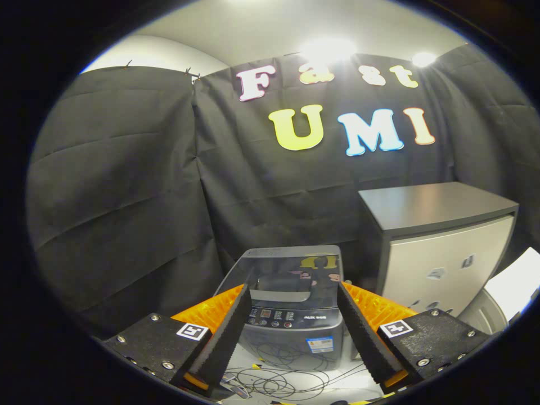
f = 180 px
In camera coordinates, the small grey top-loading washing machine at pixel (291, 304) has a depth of 416 mm.
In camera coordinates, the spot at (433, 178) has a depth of 783 mm.
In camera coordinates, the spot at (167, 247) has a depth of 777 mm.
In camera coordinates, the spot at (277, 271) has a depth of 573 mm.
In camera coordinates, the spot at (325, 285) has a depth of 463 mm.
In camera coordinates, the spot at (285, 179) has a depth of 1048 mm.
